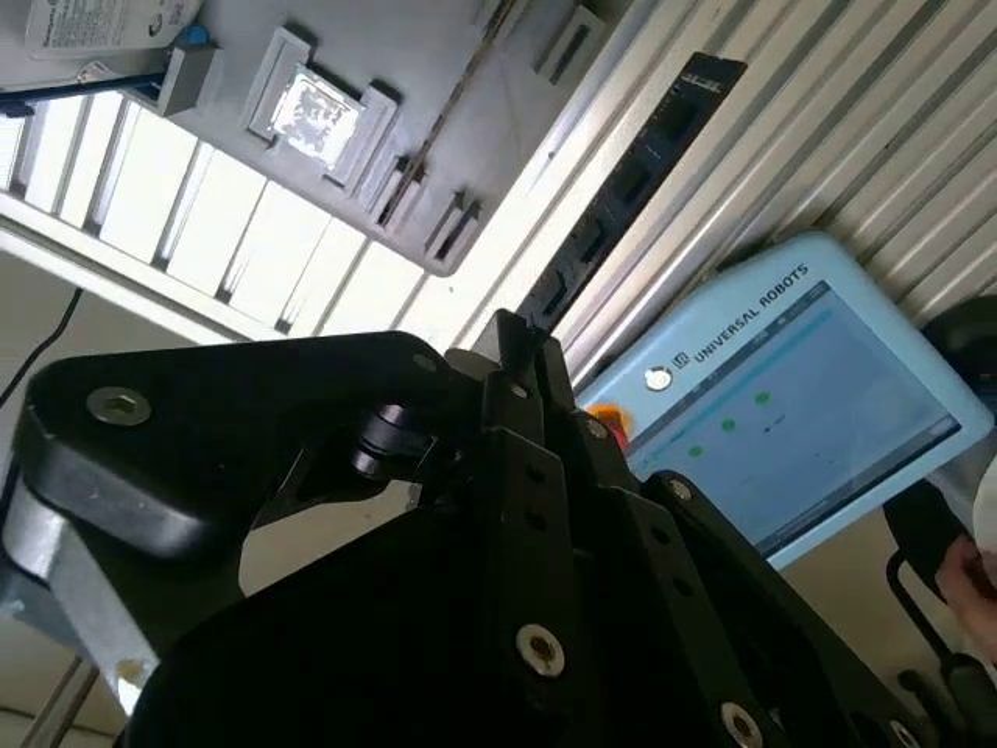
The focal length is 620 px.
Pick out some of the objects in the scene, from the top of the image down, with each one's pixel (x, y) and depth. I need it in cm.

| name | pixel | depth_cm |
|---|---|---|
| gray plastic board | [412, 52] | 30.5 |
| black plastic strip | [704, 81] | 13.2 |

